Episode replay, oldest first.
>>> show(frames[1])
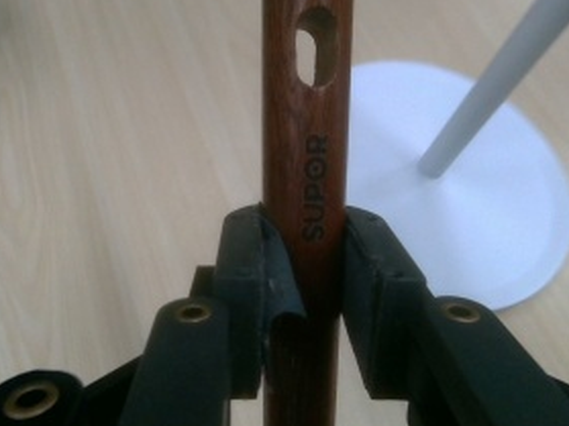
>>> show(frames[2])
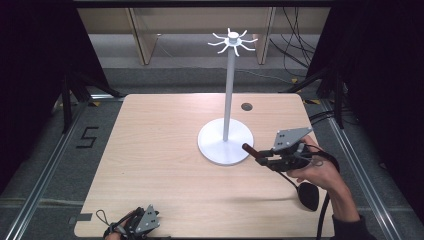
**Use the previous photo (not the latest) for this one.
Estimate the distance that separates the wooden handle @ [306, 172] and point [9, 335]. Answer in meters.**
0.232

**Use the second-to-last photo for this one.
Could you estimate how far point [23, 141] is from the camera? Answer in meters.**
0.299

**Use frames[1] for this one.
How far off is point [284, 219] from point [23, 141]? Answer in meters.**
0.282

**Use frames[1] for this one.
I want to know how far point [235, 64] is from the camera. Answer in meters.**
0.368

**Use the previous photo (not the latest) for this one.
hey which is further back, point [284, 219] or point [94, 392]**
point [284, 219]

